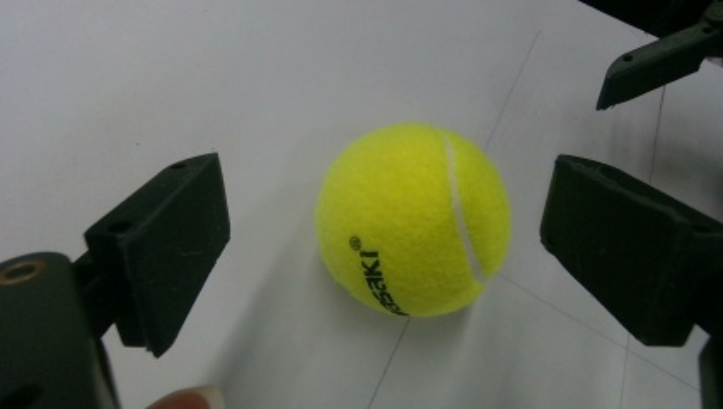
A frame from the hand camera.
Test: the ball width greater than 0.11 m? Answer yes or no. No.
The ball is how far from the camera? 0.100 m.
